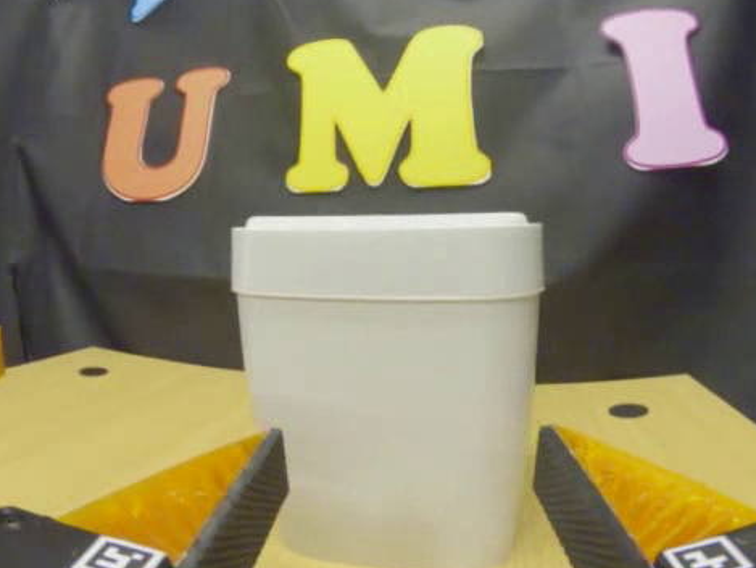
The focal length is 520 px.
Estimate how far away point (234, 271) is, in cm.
31.7
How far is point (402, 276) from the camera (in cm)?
29.0
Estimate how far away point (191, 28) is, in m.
0.95
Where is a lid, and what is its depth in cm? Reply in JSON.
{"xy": [303, 257], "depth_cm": 30.0}
